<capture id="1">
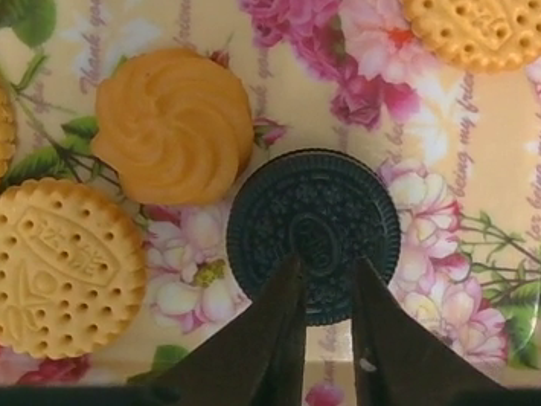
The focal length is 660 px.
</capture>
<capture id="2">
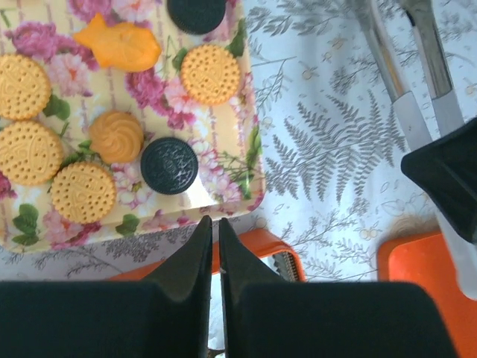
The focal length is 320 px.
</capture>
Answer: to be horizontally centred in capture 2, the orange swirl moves right.
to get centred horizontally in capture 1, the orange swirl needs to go right.
